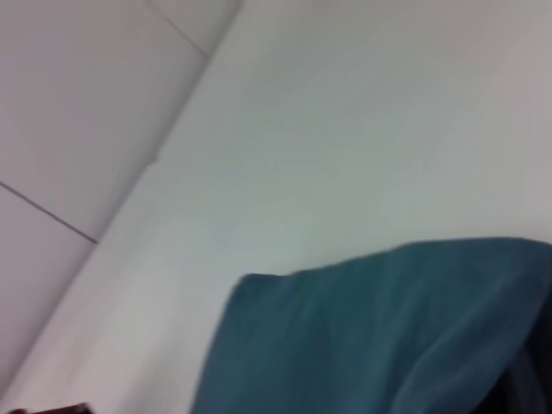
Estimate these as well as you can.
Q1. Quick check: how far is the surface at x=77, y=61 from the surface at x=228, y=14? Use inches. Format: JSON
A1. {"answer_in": 11.9}

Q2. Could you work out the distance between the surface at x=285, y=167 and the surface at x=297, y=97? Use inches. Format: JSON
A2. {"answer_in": 4.4}

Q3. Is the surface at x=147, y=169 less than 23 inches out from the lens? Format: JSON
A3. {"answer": false}

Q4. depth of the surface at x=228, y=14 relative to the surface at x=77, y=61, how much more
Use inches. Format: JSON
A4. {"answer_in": 6.7}

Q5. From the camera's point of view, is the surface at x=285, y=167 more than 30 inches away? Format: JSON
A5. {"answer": false}

